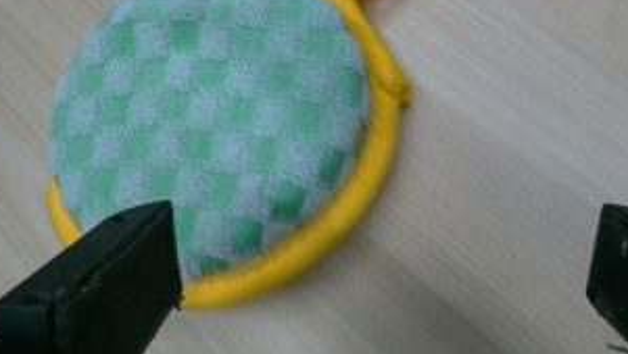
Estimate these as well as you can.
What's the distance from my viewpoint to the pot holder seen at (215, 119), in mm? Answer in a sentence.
Relative to the camera, the pot holder seen at (215, 119) sits at a depth of 136 mm.
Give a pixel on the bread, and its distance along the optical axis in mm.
I don't see the bread anywhere in the frame.
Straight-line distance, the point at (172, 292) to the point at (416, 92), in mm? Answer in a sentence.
The point at (416, 92) lies at a distance from the point at (172, 292) of about 106 mm.
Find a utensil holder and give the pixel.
I can't find the utensil holder in this picture.
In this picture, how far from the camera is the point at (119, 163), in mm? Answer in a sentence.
The distance between the lens and the point at (119, 163) is 141 mm.
